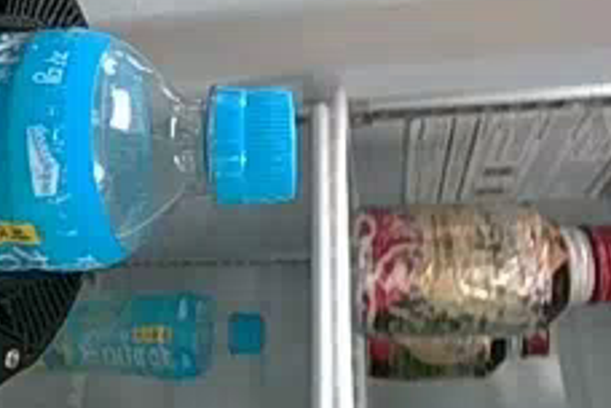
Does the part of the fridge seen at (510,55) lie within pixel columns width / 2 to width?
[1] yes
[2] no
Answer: 1
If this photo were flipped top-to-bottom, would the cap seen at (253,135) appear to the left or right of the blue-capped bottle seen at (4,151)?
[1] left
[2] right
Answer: 2
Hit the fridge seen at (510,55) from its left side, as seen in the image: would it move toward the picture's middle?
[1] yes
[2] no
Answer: 2
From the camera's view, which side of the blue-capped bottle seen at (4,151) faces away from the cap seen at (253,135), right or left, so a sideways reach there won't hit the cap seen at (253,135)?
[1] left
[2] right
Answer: 1
